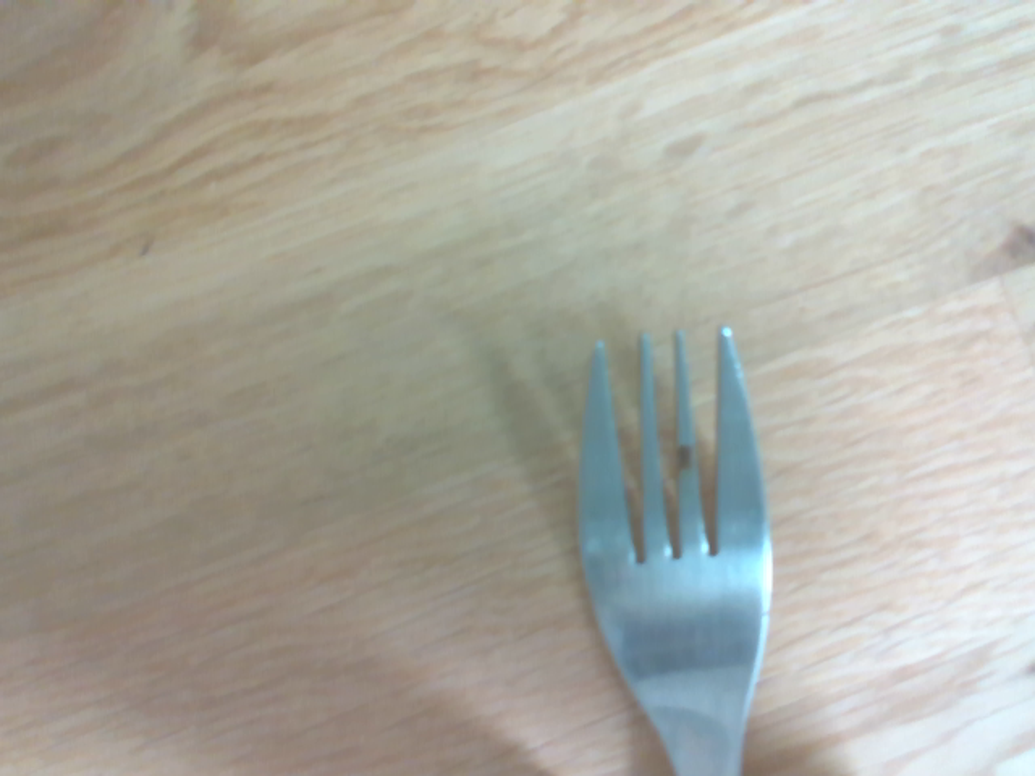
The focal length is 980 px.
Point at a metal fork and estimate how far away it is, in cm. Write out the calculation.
Position in the image: (681, 615)
Edges: (584, 565), (771, 547)
Span in pixels = √((771 − 584)² + (565 − 547)²) = 188 px
Actual span ≈ 2.8 cm
Depth = focal length × actual span / span in pixels = 980 × 2.8 / 188 = 14.6 cm
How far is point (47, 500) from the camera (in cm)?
15.3
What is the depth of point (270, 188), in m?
0.15
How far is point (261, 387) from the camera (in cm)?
15.3
